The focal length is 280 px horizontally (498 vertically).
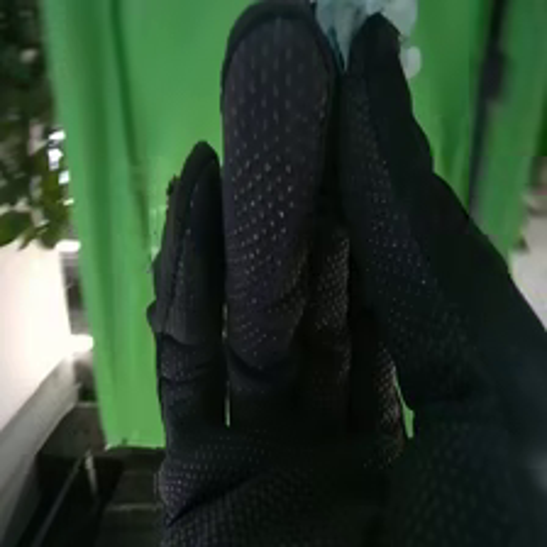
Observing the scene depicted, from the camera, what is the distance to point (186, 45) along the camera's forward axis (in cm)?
106.9

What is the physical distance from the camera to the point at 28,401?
282.5cm

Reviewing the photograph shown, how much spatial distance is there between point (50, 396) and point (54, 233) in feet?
4.071

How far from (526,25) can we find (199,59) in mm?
1011

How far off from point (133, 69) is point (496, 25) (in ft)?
3.831

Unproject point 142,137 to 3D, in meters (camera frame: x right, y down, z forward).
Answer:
(-0.548, -0.309, 1.128)

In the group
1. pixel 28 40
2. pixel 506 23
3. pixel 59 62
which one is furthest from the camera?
pixel 28 40

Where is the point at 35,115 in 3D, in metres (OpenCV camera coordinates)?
(-2.012, -0.732, 2.285)

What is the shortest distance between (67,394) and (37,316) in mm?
660

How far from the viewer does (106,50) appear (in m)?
1.067

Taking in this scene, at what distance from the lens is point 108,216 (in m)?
1.170

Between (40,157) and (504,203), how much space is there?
3175mm

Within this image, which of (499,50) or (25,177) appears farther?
(25,177)

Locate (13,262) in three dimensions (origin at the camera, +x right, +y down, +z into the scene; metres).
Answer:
(-2.555, -0.050, 2.662)

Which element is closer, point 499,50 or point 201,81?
point 499,50

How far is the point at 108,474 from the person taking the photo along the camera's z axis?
2.623 metres

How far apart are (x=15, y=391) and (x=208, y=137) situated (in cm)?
297.6

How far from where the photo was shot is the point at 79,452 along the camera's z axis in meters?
2.763

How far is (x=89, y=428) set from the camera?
116.25 inches

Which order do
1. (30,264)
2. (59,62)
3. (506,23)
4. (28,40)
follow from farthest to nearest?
1. (30,264)
2. (28,40)
3. (59,62)
4. (506,23)

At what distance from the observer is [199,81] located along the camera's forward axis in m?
1.089

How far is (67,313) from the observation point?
331.1 centimetres
